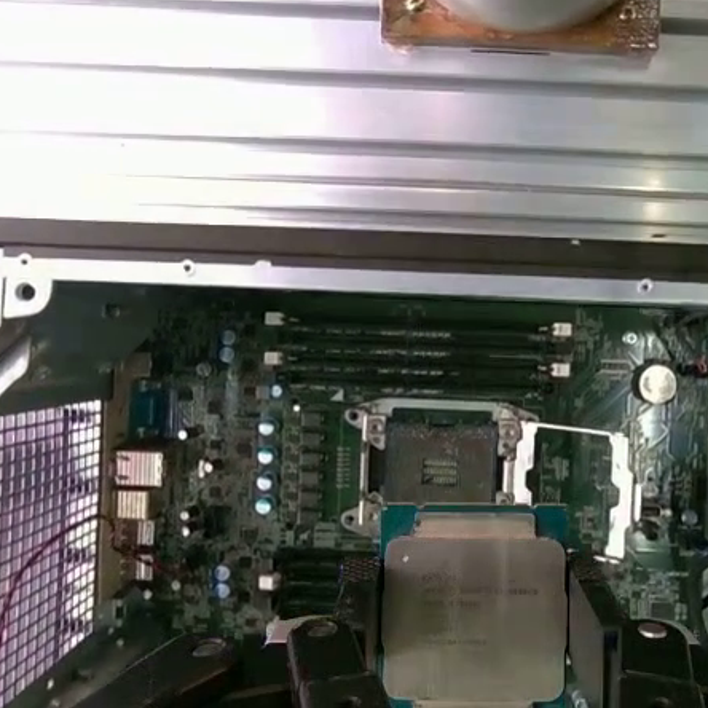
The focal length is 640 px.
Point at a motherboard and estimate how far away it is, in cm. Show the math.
Pixel: (298, 413)
Opposite edges: (160, 461), (705, 469)
Size in the image = √((705 − 160)² + (469 − 461)²) = 545 px
Real size ≈ 28.5 cm
Distance = focal length × real size / size in the image = 640 × 28.5 / 545 = 33.5 cm
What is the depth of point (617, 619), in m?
0.120
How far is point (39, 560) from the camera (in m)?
0.254
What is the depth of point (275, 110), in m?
0.363
